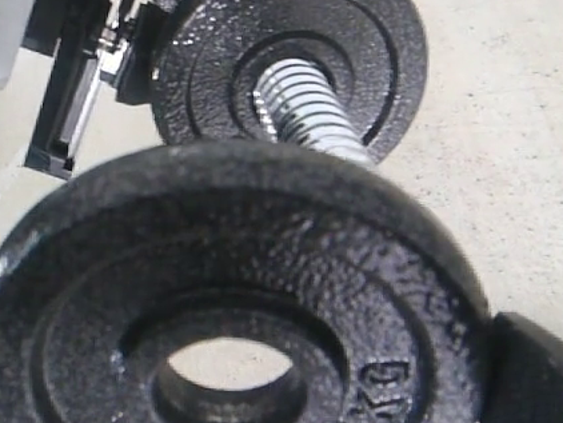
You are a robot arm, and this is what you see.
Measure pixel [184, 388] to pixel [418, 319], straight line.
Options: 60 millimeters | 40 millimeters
40 millimeters
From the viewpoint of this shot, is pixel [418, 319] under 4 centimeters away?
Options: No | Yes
No
